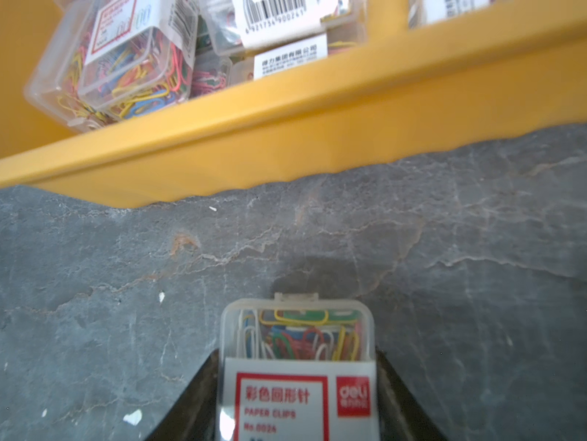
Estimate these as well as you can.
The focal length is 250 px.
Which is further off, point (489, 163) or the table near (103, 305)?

table near (103, 305)

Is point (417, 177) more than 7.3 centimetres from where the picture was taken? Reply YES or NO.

YES

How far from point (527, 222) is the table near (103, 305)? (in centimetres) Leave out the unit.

21.5

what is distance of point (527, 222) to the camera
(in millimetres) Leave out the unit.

94

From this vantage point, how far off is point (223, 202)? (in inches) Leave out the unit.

5.5

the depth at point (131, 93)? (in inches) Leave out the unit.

4.8

